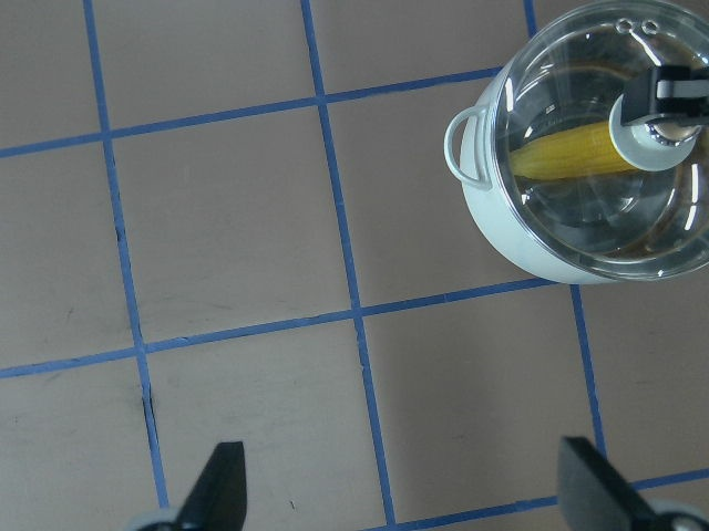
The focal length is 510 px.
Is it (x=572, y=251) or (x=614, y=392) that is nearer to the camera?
(x=572, y=251)

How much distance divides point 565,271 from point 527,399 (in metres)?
0.172

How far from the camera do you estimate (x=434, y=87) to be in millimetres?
565

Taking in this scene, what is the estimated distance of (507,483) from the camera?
0.557 m

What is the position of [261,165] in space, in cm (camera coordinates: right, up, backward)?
(-10.7, 10.9, -56.2)

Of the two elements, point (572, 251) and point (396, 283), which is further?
point (396, 283)

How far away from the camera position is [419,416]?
0.558m

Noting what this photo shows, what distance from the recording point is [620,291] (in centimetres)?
56.2

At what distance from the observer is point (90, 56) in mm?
563

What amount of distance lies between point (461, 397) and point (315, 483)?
0.184 m

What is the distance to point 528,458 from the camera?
1.829 feet

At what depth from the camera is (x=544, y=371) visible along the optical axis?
560 millimetres

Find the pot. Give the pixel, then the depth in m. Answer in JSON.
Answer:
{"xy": [517, 245], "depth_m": 0.471}

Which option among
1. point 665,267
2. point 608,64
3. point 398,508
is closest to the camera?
point 665,267

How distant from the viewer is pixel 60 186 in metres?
0.560

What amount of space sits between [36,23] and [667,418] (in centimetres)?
82.1

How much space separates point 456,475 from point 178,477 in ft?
0.989

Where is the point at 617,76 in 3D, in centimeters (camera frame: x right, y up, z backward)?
(24.9, 18.2, -49.4)
